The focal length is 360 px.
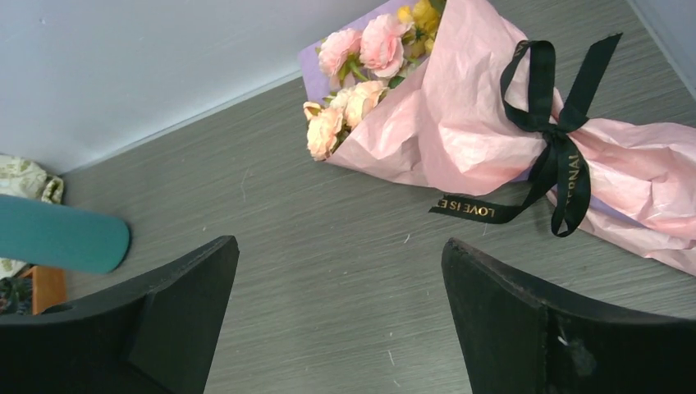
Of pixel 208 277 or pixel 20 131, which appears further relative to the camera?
pixel 20 131

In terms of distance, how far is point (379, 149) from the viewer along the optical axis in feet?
1.303

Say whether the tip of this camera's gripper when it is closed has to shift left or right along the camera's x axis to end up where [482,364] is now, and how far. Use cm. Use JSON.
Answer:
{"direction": "right", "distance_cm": 4.5}

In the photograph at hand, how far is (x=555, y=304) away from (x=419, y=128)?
325 mm

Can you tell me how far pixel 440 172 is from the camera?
372mm

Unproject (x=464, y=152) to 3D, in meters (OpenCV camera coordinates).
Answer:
(0.123, -0.050, 0.359)

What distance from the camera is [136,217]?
613 mm

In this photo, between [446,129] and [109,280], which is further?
[109,280]

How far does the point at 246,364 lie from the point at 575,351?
463 millimetres

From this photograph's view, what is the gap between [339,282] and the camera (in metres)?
0.446

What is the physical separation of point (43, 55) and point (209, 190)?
292 mm

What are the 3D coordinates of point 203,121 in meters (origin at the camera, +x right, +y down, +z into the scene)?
(-0.250, -0.143, 0.630)

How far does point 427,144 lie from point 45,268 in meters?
0.672

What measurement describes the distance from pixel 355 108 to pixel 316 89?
147 millimetres

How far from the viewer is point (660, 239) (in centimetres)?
31.3

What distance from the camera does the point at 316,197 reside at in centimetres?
49.7

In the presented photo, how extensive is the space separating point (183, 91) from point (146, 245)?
26.5 centimetres

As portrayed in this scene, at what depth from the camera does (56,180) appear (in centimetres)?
70.0

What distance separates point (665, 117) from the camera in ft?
1.230

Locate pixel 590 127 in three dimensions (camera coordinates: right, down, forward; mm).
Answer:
(233, -70, 331)

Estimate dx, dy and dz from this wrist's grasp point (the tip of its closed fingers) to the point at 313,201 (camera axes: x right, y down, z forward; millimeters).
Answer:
(-40, -18, 347)

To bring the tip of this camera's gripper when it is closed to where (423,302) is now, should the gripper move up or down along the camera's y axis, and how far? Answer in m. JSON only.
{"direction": "down", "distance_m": 0.097}

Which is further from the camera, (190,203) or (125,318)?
(190,203)

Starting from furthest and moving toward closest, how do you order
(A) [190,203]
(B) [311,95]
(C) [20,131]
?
(C) [20,131]
(A) [190,203]
(B) [311,95]

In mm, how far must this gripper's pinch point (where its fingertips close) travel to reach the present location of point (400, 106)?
276

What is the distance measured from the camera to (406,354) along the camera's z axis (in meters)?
0.392

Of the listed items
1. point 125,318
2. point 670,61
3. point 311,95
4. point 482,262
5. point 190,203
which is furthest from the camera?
point 190,203
